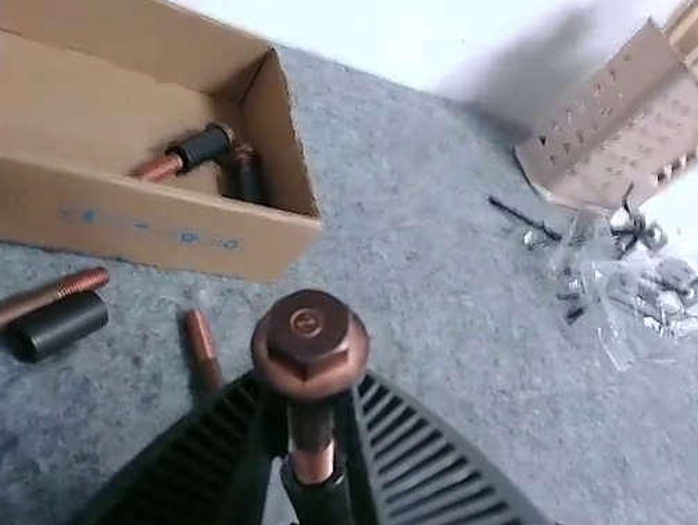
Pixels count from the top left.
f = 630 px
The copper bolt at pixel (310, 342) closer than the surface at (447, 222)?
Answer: yes
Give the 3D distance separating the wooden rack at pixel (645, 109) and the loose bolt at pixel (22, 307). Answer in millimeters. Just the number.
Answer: 480
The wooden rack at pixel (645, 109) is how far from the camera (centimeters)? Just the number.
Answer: 51.8
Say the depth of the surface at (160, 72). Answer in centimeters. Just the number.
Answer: 38.3
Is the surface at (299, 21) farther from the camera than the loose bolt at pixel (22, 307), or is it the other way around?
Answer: surface at (299, 21)
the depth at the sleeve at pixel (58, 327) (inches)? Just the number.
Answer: 9.6
